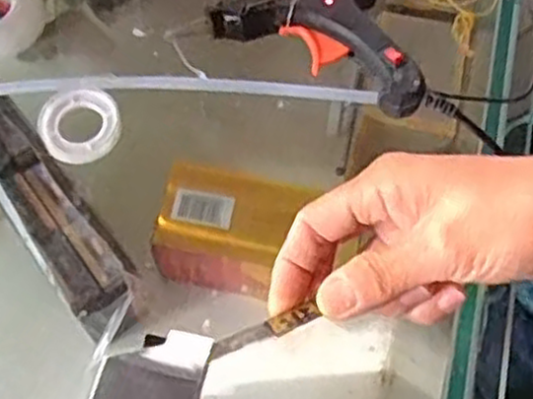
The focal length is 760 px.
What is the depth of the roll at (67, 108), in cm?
41.0
